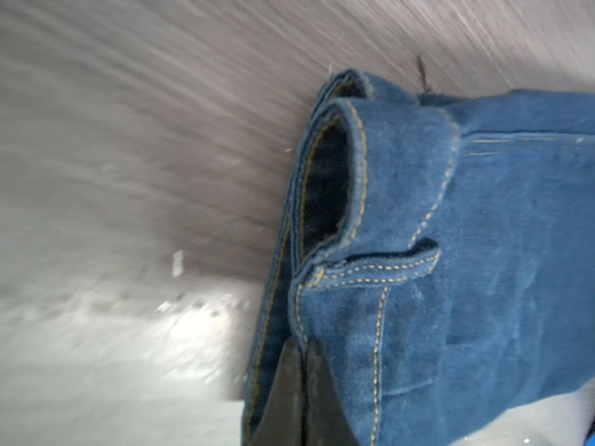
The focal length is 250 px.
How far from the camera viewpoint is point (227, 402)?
12.6cm

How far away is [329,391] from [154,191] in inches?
3.30

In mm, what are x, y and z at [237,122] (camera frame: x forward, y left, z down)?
(96, 23, -37)

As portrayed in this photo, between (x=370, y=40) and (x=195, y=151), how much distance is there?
0.089 meters

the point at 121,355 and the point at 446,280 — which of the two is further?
the point at 446,280

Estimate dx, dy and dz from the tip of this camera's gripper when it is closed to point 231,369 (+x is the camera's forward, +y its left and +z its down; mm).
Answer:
(25, 32, 18)

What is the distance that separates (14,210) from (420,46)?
0.568 ft

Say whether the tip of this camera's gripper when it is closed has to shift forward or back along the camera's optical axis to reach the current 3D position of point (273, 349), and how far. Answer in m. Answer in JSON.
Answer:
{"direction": "forward", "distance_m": 0.019}

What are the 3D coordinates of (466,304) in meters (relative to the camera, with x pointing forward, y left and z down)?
(0.143, -0.096, 0.043)

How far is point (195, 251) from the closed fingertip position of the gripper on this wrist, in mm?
56

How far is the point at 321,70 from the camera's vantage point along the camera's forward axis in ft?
0.342

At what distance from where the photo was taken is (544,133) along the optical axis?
0.153 metres

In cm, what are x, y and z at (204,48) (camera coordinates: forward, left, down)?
(8.6, 3.2, -5.7)

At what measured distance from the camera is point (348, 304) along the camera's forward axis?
108mm

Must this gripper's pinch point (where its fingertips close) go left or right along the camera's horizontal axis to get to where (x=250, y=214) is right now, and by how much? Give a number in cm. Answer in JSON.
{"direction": "left", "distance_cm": 2.0}

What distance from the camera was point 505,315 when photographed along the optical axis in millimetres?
168

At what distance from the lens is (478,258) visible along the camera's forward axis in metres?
0.139

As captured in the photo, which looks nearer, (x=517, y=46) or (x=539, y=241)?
(x=517, y=46)

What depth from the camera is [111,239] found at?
0.089 meters

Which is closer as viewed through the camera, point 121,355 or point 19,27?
point 19,27

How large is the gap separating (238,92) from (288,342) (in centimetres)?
9.0

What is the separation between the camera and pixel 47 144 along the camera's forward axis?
76mm

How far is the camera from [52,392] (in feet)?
0.304

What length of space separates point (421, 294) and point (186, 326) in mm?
111

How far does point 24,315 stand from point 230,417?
9.6cm

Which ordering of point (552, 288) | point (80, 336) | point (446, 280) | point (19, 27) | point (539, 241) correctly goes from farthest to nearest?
1. point (552, 288)
2. point (539, 241)
3. point (446, 280)
4. point (80, 336)
5. point (19, 27)

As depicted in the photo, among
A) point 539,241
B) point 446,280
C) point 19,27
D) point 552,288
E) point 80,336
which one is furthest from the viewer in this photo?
point 552,288
